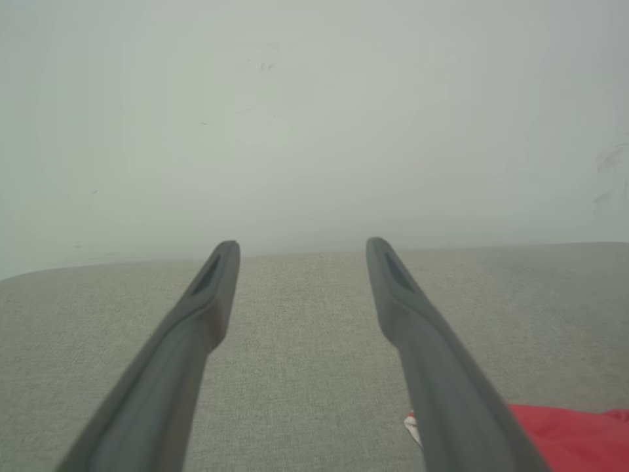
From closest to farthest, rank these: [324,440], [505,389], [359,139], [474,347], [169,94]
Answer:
[324,440] → [505,389] → [474,347] → [169,94] → [359,139]

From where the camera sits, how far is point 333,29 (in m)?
0.50

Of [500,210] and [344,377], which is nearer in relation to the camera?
[344,377]

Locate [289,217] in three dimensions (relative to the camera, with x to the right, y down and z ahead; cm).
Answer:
(-5.0, -3.9, 63.7)

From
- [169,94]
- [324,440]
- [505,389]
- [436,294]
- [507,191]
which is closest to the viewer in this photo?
[324,440]

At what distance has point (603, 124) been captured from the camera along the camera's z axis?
621mm

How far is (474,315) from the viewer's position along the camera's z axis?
0.35m

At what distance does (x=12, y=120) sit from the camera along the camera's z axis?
51.0 cm

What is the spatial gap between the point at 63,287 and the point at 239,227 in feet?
0.98

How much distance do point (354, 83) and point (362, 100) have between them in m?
0.03

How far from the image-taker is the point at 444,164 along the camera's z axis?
2.042 ft

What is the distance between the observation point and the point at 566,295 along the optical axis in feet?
1.26

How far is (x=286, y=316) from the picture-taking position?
13.71 inches

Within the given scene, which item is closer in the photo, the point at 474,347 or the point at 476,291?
the point at 474,347

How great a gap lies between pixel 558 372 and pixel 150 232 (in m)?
0.65

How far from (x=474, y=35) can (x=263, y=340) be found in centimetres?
58.9

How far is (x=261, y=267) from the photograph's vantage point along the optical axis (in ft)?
1.45

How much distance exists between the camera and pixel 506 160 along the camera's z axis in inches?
24.92

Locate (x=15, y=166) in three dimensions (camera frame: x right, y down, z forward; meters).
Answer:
(-0.525, -0.122, 0.543)

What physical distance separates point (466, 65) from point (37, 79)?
715mm

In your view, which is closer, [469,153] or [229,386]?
[229,386]

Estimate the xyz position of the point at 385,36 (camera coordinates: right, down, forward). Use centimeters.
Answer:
(11.7, -33.0, 51.1)

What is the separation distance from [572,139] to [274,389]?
2.425 ft
